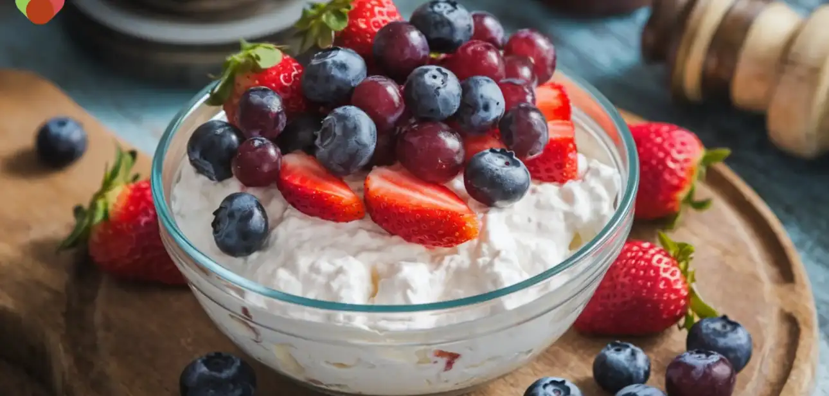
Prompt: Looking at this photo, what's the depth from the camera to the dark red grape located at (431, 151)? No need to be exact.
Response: 34 cm

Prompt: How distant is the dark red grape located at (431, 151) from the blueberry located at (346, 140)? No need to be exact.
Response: 2 cm

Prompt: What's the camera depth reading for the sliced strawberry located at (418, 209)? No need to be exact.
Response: 33 cm

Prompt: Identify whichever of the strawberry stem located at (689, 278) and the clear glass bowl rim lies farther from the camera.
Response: The strawberry stem

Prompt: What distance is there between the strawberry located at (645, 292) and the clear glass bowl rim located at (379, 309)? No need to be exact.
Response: 9 cm

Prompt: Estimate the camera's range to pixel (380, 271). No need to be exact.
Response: 33 cm

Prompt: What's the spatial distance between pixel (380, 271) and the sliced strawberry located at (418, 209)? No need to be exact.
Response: 2 cm

